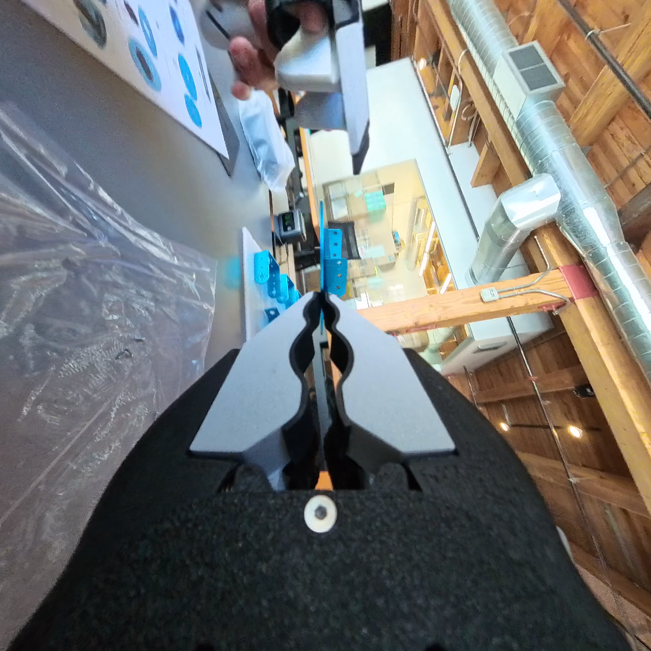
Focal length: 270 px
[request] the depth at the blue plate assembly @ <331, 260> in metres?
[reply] 0.15 m.
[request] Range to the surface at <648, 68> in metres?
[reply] About 2.11 m from the camera.
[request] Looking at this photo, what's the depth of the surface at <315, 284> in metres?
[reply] About 4.83 m.
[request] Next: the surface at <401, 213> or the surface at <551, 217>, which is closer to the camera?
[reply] The surface at <551, 217>, by the look of it.
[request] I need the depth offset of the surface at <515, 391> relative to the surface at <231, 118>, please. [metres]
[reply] Something like 4.05 m.
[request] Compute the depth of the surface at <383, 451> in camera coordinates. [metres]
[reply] About 0.07 m from the camera.
